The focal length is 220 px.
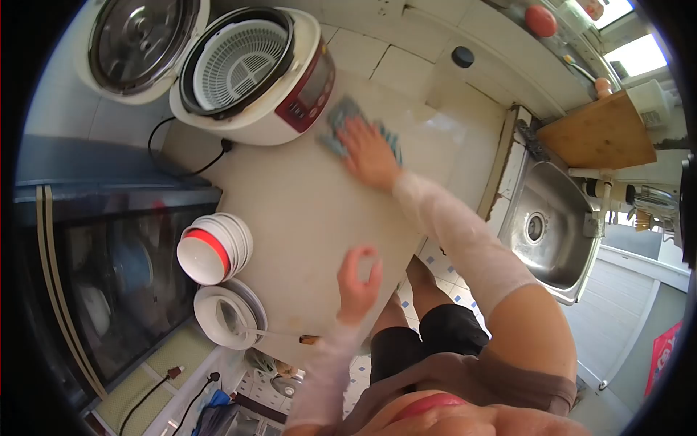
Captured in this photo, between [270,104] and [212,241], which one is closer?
[270,104]

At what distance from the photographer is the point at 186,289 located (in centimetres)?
45.3

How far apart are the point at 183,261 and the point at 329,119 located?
0.453m

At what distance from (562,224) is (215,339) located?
1.231 meters

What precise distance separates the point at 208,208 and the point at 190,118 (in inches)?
8.91

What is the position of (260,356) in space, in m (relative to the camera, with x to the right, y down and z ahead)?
(-0.486, 0.708, 0.894)

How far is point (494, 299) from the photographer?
21.5 cm

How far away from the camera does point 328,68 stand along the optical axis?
34.3 cm

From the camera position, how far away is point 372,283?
0.349 m

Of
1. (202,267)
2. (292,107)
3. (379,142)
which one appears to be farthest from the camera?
(379,142)

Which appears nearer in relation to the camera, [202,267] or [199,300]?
[202,267]

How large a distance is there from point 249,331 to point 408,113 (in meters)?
0.663

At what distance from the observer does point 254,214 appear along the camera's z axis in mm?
497

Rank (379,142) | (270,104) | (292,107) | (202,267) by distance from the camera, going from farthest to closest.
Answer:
(379,142), (202,267), (292,107), (270,104)

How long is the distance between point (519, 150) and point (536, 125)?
126mm

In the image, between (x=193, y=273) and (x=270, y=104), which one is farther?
(x=193, y=273)

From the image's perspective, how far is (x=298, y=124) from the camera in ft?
1.189

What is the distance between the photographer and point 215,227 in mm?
371

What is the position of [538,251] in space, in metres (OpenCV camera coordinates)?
(0.651, 0.127, 0.600)

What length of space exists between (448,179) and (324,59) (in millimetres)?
373

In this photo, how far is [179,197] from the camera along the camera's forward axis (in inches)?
12.33

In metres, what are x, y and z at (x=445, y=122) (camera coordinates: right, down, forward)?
(0.213, -0.225, 0.472)

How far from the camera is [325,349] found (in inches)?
13.65
